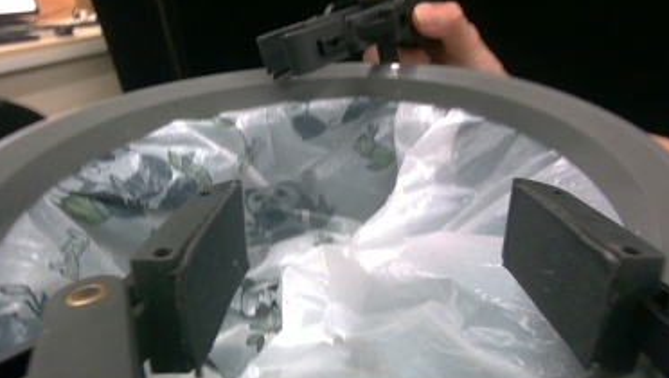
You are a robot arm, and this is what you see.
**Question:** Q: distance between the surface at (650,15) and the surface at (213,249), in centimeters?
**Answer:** Measured in 3D, the distance from the surface at (650,15) to the surface at (213,249) is 116.1 cm.

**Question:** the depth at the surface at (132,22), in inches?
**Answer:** Looking through the camera, the surface at (132,22) is about 52.8 in away.

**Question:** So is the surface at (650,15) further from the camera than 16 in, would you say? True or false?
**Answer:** True.

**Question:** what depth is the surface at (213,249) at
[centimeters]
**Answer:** The surface at (213,249) lies at roughly 8.2 cm from the camera.

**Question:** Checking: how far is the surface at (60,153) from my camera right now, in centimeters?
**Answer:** The z-distance from the camera to the surface at (60,153) is 18.2 cm.

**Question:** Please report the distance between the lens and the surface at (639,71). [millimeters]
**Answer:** Looking through the camera, the surface at (639,71) is about 921 mm away.

